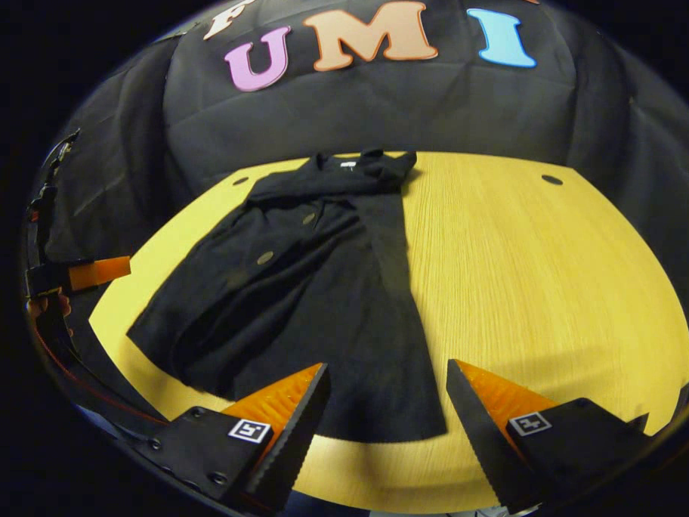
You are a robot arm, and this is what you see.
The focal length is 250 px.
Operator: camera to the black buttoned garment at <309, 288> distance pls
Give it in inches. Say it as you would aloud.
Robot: Nine inches
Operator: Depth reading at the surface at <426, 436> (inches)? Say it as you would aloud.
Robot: Four inches
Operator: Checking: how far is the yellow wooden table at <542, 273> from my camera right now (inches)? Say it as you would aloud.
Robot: Eight inches
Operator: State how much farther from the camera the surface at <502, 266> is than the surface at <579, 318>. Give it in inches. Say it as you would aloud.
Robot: Three inches
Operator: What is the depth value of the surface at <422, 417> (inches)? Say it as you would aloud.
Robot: Five inches
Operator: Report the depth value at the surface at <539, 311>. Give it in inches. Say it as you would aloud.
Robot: Seven inches
